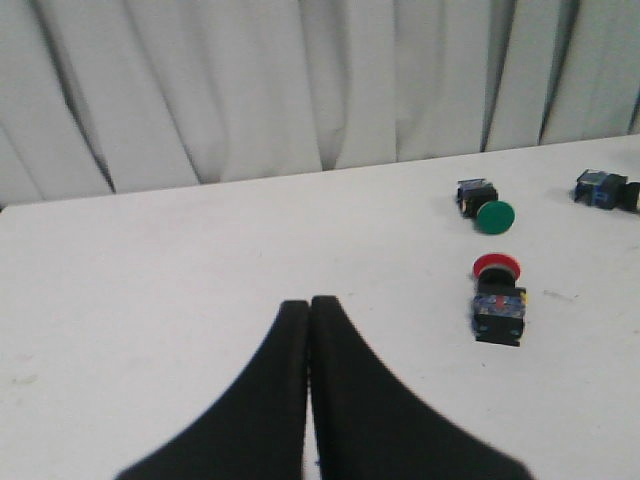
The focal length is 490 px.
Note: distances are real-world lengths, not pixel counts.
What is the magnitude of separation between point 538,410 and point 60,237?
52.7cm

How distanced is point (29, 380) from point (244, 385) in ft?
1.303

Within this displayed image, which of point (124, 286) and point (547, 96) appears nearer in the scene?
point (124, 286)

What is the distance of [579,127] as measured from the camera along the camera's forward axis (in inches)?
26.20

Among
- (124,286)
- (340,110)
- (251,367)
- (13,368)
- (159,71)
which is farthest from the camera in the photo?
(340,110)

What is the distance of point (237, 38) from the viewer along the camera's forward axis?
56.1 centimetres

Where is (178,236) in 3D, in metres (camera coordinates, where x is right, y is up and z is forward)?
(-0.162, -0.021, 0.560)

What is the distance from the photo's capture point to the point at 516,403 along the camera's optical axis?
1.104 ft

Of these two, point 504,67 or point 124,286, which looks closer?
point 124,286

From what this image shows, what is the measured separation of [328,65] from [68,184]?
371 mm

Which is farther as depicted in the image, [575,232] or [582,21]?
[582,21]

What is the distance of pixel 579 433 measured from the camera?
1.029ft

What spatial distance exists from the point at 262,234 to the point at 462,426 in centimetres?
29.8

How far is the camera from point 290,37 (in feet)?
1.844

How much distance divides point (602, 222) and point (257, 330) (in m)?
0.369

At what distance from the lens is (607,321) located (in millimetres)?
394

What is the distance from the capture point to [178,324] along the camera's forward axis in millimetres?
436

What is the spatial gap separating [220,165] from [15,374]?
341 millimetres

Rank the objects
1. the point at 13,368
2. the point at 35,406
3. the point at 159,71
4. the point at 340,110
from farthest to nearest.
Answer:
1. the point at 340,110
2. the point at 159,71
3. the point at 13,368
4. the point at 35,406

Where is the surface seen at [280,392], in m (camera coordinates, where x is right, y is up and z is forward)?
(-0.006, -0.028, 0.078)

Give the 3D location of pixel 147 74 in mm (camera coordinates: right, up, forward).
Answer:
(-201, 166, 573)

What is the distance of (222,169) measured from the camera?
2.163ft

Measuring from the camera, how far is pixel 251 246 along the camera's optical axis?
52.9 cm
